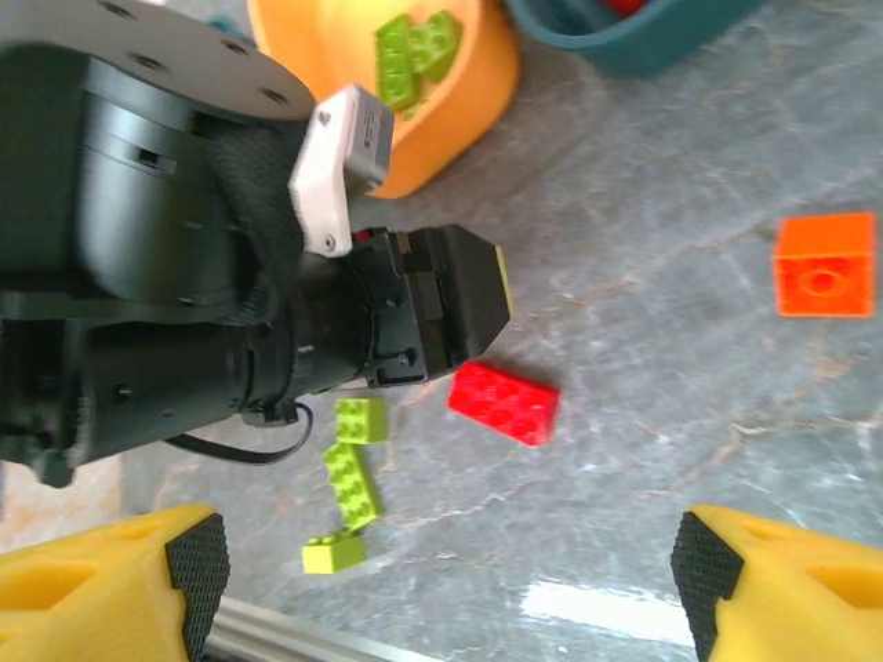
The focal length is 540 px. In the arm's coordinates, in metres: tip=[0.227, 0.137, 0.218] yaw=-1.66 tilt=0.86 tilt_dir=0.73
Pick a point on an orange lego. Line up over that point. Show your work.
Orange lego: pixel (822, 258)
Where the gripper would land: (733, 431)
Gap right in the image ≈ 0.042 m
Gap up in the image ≈ 0.072 m
Image right, in the arm's axes = (cos(yaw), sin(yaw)) = (cos(-1.66), sin(-1.66)) = (-0.089, -0.996)
Image up, in the arm's axes = (-sin(yaw), cos(yaw)) = (0.996, -0.089)
Move = gap right * image right + gap up * image up = 0.042 * (-0.089, -0.996) + 0.072 * (0.996, -0.089) = (0.068, -0.048) m
Target = tip + move = (0.227, 0.137) + (0.068, -0.048) = (0.295, 0.089) m
Length of the move = sqrt(0.068^2 + (-0.048)^2) = 0.083 m
Already lined up (within 0.02 m)? 0.083 >= 0.02, so no
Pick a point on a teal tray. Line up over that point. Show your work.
Teal tray: pixel (642, 44)
Where the gripper would land: (733, 431)
Gap right in the image ≈ -0.019 m
Gap up in the image ≈ 0.176 m
Image right, in the arm's axes = (cos(yaw), sin(yaw)) = (cos(-1.66), sin(-1.66)) = (-0.089, -0.996)
Image up, in the arm's axes = (-sin(yaw), cos(yaw)) = (0.996, -0.089)
Move = gap right * image right + gap up * image up = -0.019 * (-0.089, -0.996) + 0.176 * (0.996, -0.089) = (0.177, 0.003) m
Target = tip + move = (0.227, 0.137) + (0.177, 0.003) = (0.404, 0.140) m
Length of the move = sqrt(0.177^2 + 0.003^2) = 0.177 m
Already lined up (within 0.02 m)? 0.177 >= 0.02, so no
